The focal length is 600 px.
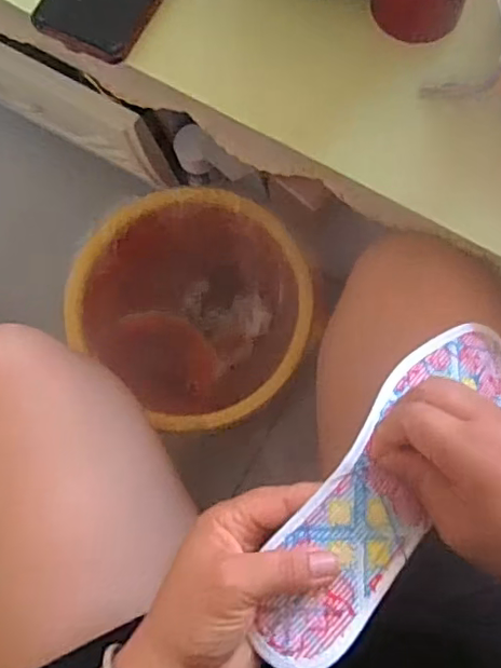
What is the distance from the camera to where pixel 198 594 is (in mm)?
312

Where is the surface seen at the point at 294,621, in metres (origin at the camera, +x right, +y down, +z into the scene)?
(0.025, 0.150, 0.332)

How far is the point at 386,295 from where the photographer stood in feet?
1.401

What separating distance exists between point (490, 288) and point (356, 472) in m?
0.178

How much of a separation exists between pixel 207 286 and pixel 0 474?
1.430ft

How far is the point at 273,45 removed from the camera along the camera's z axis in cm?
43.6

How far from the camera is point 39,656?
0.412 metres

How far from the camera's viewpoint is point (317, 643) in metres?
0.326

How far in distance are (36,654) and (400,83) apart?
0.448m

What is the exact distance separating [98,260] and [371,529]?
1.406ft

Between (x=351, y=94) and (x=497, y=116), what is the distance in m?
0.106

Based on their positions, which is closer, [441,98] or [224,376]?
[441,98]

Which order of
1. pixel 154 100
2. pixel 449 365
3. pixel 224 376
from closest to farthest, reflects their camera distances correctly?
pixel 449 365, pixel 154 100, pixel 224 376

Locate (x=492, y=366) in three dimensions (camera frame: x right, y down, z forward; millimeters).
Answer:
(167, 22, 403)

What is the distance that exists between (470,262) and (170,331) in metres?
0.413

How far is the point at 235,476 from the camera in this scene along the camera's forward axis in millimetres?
834

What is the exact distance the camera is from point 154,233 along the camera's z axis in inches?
26.35

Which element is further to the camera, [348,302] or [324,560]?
[348,302]

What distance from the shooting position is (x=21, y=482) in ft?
1.367

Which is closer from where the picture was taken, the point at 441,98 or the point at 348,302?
the point at 441,98

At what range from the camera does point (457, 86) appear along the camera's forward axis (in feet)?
1.311

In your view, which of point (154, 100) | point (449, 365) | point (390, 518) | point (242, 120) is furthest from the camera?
point (154, 100)

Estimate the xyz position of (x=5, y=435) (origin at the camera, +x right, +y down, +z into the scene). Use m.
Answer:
(-0.155, 0.064, 0.417)
